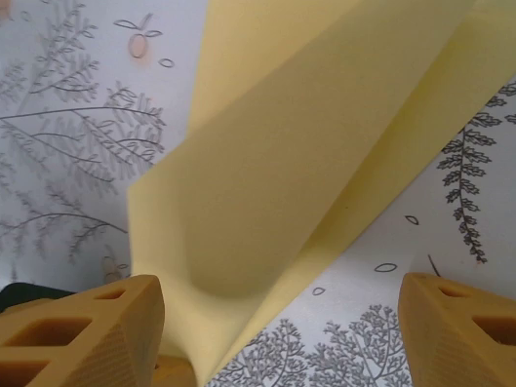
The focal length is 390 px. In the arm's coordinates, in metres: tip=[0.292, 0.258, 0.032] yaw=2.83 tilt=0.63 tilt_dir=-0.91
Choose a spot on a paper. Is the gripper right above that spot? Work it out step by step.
Paper: pixel (327, 146)
Going straight down, the gripper lands at: (308, 272)
Error right in the image ~ 0.007 m
Error up in the image ~ 0.036 m
Image right, in the arm's axes = (cos(yaw), sin(yaw)) = (cos(2.83), sin(2.83)) = (-0.952, 0.307)
Image up, in the arm's axes = (-sin(yaw), cos(yaw)) = (-0.307, -0.952)
Move = error right * image right + error up * image up = 0.007 * (-0.952, 0.307) + 0.036 * (-0.307, -0.952) = (-0.018, -0.032) m
Target = tip + move = (0.292, 0.258) + (-0.018, -0.032) = (0.274, 0.226) m
Length of the move = sqrt((-0.018)**2 + (-0.032)**2) = 0.037 m
Lined up (within 0.02 m)? 0.037 >= 0.02, so no
